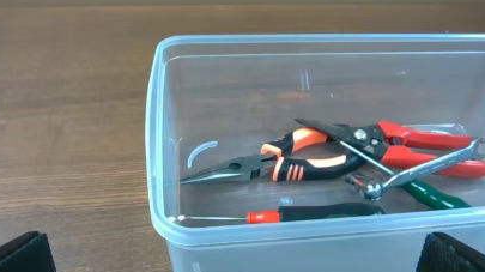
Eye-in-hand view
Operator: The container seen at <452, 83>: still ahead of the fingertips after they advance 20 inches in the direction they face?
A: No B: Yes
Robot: A
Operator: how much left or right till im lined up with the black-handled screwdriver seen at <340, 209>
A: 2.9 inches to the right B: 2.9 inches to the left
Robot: A
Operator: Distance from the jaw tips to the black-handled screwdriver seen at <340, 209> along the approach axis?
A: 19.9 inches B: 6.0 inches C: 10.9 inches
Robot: B
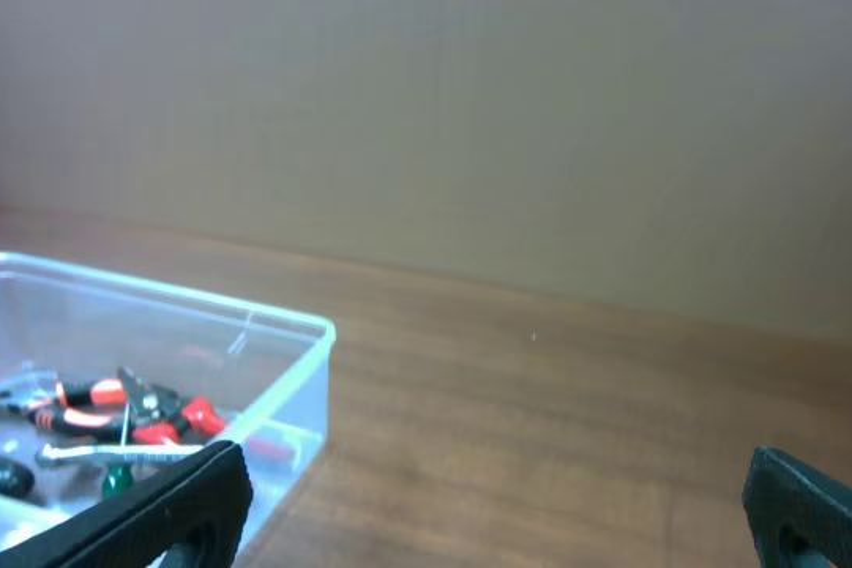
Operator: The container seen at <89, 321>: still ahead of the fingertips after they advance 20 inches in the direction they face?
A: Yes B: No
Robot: B
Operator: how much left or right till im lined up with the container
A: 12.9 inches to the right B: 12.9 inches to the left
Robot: B
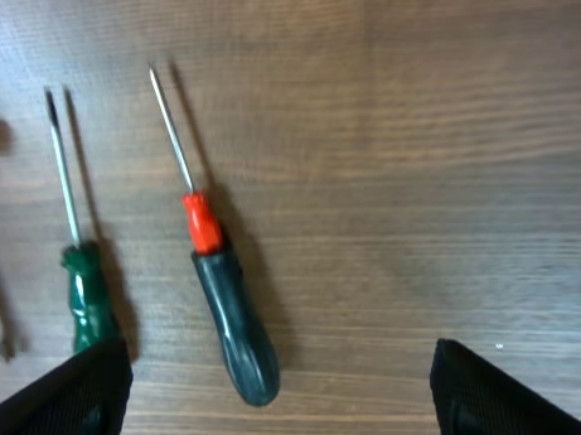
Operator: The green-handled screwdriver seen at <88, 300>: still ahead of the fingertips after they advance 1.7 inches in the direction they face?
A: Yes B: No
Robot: A
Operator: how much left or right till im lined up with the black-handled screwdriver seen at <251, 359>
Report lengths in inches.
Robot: 0.5 inches to the left.
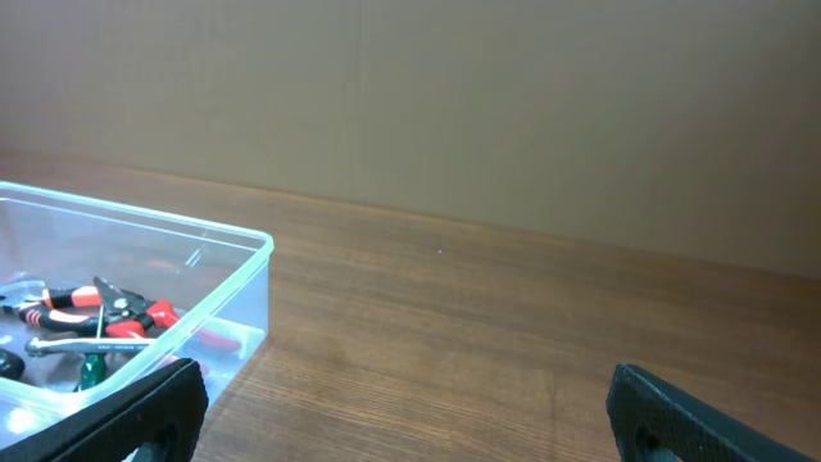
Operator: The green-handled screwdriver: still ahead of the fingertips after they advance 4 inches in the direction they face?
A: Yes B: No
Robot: A
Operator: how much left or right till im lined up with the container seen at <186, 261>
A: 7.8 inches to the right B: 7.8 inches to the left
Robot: B
